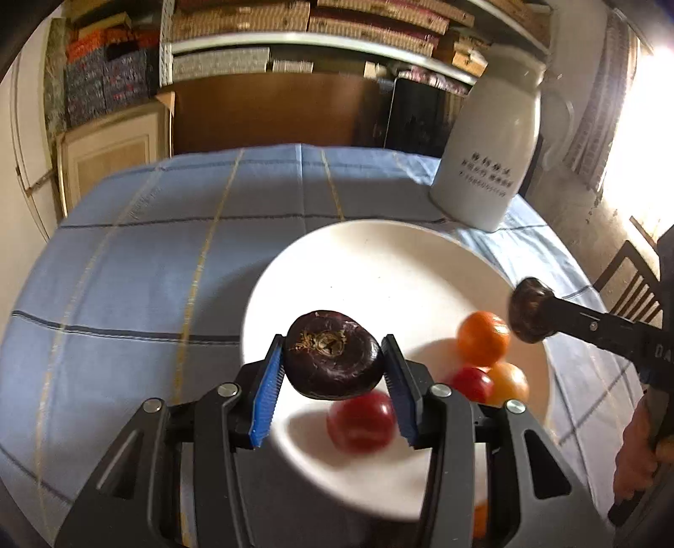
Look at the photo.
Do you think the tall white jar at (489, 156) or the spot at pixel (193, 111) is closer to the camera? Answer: the tall white jar at (489, 156)
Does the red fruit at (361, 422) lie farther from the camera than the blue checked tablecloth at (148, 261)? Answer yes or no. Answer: no
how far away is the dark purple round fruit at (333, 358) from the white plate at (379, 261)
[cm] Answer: ~16.5 centimeters
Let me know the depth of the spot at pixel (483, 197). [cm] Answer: ~32.3 centimeters
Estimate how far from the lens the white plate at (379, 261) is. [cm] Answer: ~25.5 centimeters
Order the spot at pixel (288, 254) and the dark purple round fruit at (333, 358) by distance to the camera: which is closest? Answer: the dark purple round fruit at (333, 358)
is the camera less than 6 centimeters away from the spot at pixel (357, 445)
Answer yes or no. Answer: no
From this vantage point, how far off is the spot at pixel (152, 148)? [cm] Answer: ~73.1 centimeters
